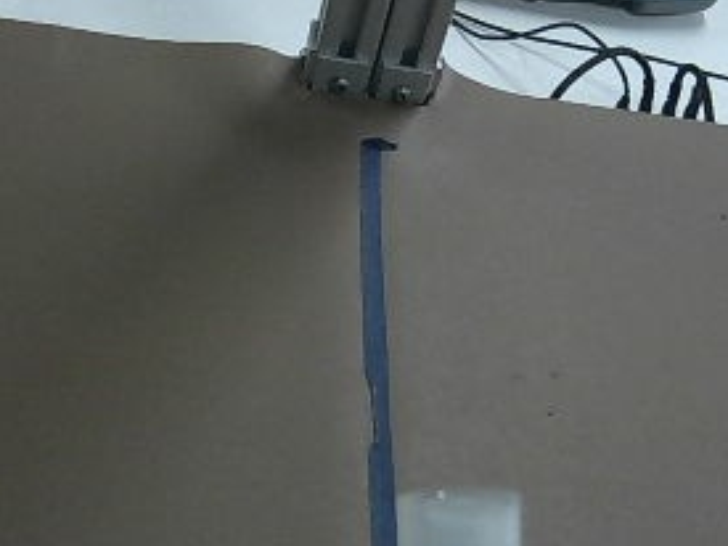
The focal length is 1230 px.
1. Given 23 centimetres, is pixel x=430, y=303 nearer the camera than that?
No.
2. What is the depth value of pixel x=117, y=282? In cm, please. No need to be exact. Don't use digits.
Fifty-two centimetres.
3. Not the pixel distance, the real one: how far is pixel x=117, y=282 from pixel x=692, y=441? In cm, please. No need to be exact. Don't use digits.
Twenty-five centimetres.
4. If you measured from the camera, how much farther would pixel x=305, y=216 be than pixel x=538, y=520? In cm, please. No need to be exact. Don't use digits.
Nine centimetres.
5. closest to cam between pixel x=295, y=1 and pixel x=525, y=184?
Pixel x=525, y=184.
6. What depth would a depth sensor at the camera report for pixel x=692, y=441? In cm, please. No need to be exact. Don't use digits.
Fifty-two centimetres.
